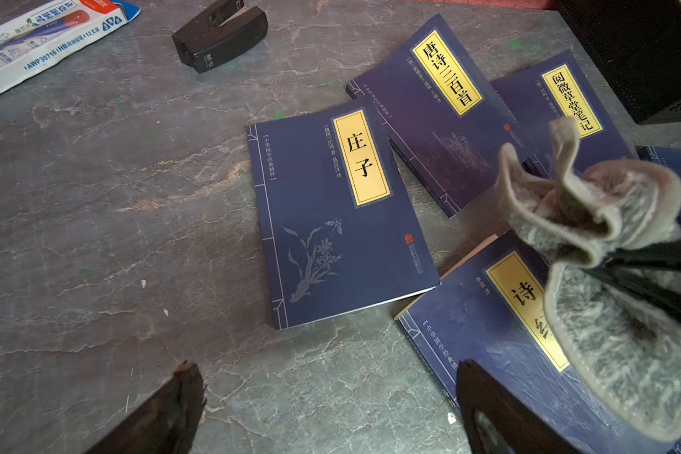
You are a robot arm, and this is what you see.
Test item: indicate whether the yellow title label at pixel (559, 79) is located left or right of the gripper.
For the yellow title label at pixel (559, 79), it's right.

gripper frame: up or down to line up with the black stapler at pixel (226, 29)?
In the end effector's frame, the vertical direction toward the black stapler at pixel (226, 29) is up.

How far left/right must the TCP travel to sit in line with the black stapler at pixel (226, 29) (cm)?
11.1cm left, roughly.

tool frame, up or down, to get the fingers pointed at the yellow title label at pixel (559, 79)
To aim directly at the yellow title label at pixel (559, 79), the end effector must shift, in its own frame, up.

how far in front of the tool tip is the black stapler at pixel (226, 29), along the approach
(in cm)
About 27.7cm along the axis.

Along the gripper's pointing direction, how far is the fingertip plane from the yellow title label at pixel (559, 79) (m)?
Around 0.316m to go.

